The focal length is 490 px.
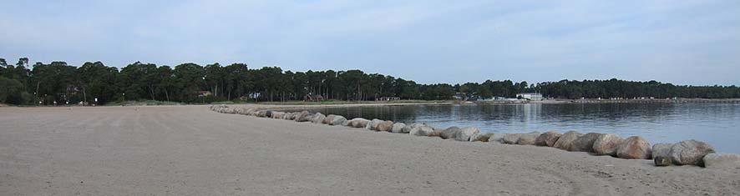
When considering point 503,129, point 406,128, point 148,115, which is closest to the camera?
point 406,128

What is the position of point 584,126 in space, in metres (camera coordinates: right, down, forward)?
(13.75, 1.82, 31.67)

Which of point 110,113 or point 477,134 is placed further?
point 110,113

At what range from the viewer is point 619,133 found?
2550cm

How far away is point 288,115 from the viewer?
3003cm

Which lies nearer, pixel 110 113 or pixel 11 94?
pixel 110 113

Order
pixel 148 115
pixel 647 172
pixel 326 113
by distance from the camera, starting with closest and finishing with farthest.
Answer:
pixel 647 172 → pixel 148 115 → pixel 326 113

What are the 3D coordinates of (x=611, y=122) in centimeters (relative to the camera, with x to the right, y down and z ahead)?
(1771, 177, 3616)

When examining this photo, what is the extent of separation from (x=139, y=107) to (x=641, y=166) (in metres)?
65.5

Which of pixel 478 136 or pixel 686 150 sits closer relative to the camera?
pixel 686 150

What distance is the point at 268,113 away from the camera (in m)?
33.9

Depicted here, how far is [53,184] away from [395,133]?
39.0 ft

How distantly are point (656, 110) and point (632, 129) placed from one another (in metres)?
40.3

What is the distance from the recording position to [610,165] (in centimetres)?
873

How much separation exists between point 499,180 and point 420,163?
220cm

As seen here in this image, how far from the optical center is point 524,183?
277 inches

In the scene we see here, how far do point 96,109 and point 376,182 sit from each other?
173 feet

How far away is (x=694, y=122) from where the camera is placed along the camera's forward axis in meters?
35.5

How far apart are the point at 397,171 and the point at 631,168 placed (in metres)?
4.02

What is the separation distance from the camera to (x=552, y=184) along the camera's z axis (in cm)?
697

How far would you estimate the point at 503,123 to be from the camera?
35.1 m

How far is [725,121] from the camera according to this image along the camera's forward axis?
119 feet

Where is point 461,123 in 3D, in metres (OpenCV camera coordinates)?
(6.42, 1.82, 34.66)
